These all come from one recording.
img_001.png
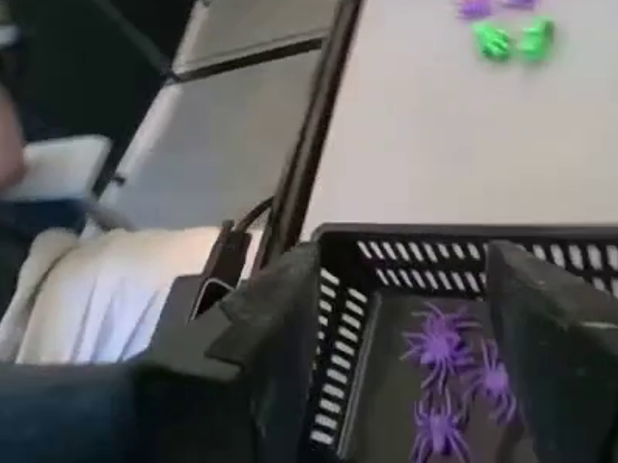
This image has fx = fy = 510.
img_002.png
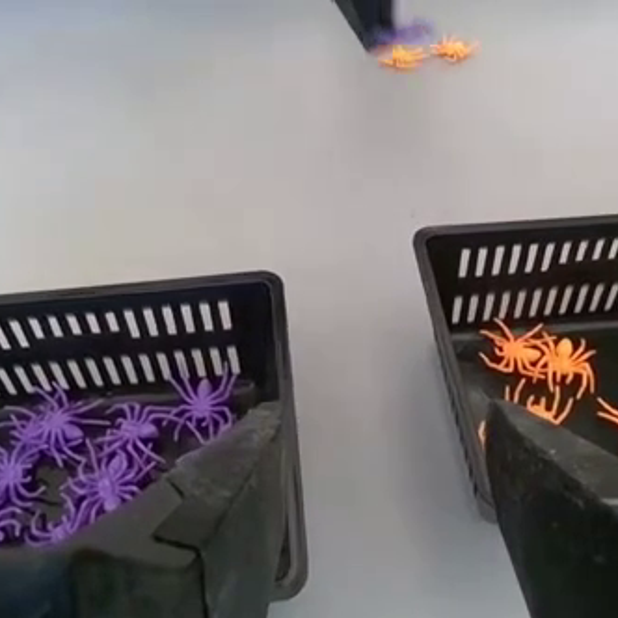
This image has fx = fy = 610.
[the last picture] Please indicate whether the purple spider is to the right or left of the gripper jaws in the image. Left.
